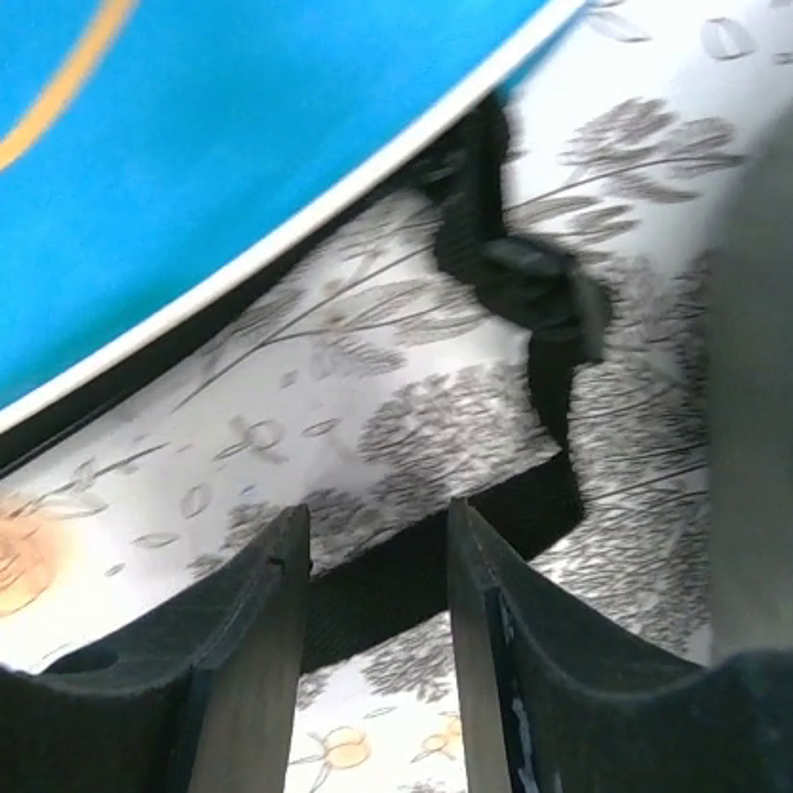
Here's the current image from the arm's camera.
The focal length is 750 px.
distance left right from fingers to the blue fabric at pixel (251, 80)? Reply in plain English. Measured sideways from the fingers, the position of the blue fabric at pixel (251, 80) is 16 mm to the left.
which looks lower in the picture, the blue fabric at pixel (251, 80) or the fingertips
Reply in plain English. The fingertips are lower in the picture.
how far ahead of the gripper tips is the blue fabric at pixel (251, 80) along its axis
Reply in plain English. Along the gripper's pointing direction, the blue fabric at pixel (251, 80) lies ahead of the fingertips by 13 mm.
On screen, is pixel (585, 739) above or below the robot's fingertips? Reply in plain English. Pixel (585, 739) appears below the robot's fingertips in the image.
